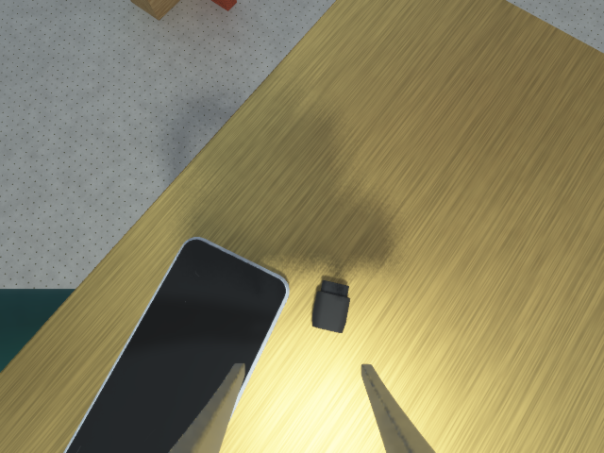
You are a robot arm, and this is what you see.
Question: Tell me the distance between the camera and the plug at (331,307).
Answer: 6.8in.

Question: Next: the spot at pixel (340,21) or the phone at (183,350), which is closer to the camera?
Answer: The phone at (183,350).

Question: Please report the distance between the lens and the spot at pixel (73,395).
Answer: 6.8in.

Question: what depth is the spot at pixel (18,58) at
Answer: 51.9in.

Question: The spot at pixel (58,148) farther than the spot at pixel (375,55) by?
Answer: 39.3in.

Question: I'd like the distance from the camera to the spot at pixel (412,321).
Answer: 7.1in.

